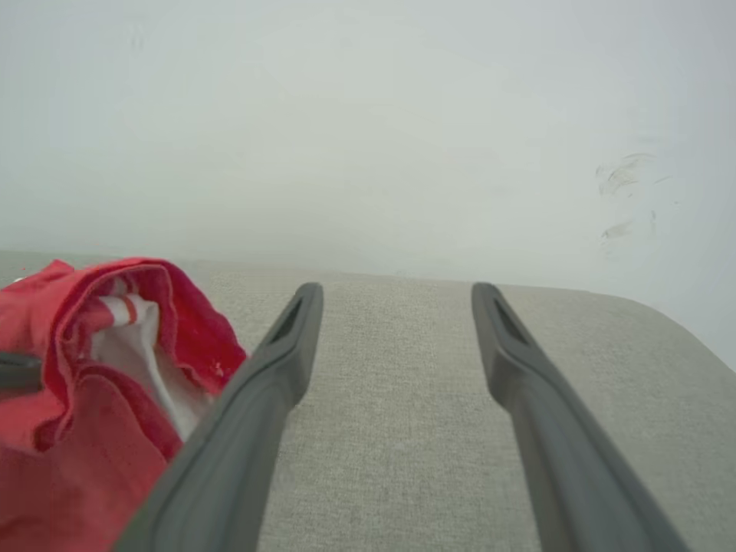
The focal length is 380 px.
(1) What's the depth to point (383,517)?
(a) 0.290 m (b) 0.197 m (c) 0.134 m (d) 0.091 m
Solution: b
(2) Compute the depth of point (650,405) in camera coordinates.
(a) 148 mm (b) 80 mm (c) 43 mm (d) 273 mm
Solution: d
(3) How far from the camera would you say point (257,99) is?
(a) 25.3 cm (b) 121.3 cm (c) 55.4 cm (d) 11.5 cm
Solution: c
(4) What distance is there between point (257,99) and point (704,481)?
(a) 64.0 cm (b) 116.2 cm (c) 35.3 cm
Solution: a
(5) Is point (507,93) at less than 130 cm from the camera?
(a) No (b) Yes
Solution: b
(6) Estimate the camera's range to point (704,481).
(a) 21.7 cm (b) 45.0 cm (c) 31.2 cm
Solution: a
